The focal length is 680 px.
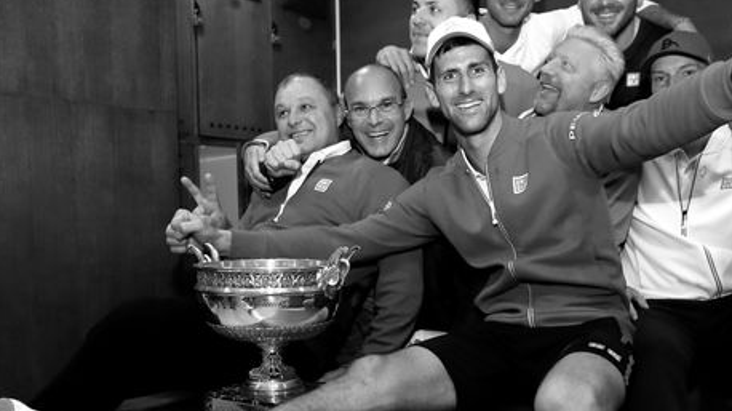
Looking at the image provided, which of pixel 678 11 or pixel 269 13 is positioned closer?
pixel 678 11

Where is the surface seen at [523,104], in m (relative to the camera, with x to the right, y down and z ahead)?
(0.49, -0.31, 2.09)

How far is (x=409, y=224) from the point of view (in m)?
1.78

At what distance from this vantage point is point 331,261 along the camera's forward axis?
1.54 m

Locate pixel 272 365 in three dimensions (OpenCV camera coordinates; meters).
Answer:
(-0.21, 0.37, 1.56)

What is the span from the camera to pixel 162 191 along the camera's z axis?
7.93 feet

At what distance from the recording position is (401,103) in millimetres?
2131

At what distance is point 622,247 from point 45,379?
177 cm

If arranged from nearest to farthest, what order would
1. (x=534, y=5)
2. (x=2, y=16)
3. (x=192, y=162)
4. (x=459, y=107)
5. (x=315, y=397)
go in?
1. (x=315, y=397)
2. (x=459, y=107)
3. (x=2, y=16)
4. (x=534, y=5)
5. (x=192, y=162)

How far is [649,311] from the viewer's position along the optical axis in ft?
5.81

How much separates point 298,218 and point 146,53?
0.84 m

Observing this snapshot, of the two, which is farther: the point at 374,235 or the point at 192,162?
the point at 192,162

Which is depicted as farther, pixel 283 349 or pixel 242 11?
pixel 242 11

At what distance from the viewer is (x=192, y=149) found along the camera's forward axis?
370 cm

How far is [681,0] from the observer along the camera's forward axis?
248 centimetres

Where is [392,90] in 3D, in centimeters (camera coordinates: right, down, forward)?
(9, -35, 209)

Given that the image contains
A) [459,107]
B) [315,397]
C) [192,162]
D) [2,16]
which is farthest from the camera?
[192,162]

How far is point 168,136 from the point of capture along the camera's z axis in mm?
2450

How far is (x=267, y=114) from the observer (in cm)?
401

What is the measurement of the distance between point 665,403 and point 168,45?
1.96 m

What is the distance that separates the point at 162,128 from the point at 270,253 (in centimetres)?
86

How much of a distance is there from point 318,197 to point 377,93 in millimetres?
363

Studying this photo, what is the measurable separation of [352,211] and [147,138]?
83 centimetres
